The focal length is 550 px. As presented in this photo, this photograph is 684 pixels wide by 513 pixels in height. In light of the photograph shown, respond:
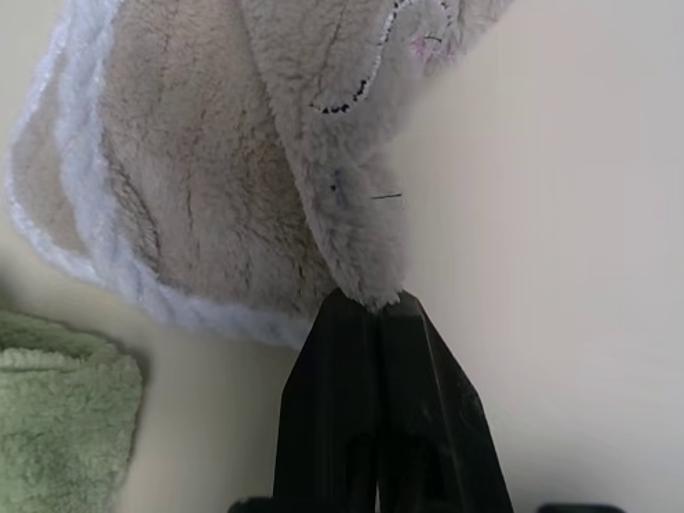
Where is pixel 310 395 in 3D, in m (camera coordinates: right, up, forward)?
(-0.005, -0.020, 0.080)

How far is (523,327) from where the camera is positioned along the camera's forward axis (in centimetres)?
13.8

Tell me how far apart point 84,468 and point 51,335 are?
0.035 metres

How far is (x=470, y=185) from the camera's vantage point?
139mm

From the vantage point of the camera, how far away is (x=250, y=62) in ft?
0.415

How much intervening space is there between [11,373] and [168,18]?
91 mm

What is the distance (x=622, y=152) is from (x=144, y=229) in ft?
0.382

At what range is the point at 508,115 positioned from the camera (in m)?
0.137

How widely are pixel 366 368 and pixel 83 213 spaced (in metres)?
0.086

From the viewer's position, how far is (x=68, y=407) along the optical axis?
0.410 feet

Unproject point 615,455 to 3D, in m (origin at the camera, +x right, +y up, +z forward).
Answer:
(0.065, -0.047, 0.135)

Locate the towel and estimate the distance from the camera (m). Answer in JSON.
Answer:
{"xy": [284, 106], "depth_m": 0.121}

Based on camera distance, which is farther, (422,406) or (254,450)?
(254,450)

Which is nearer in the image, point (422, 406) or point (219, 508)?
point (422, 406)

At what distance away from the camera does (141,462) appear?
154 millimetres

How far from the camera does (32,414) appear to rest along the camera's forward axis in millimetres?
119

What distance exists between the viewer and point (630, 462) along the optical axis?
134 millimetres
